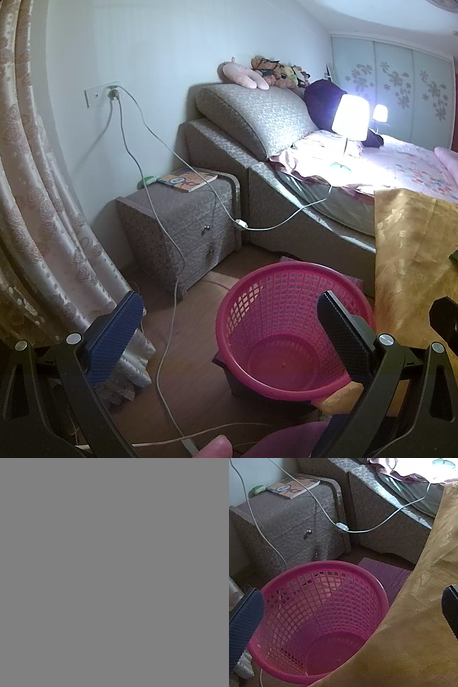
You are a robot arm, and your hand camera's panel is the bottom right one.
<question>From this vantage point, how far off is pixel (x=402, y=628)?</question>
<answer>0.197 m</answer>
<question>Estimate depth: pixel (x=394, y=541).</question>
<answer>1.013 m</answer>
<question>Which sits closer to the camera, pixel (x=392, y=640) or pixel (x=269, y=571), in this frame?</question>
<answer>Pixel (x=392, y=640)</answer>
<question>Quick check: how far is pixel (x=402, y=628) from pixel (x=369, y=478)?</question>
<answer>0.863 m</answer>
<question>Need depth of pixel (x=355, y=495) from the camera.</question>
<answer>0.985 m</answer>
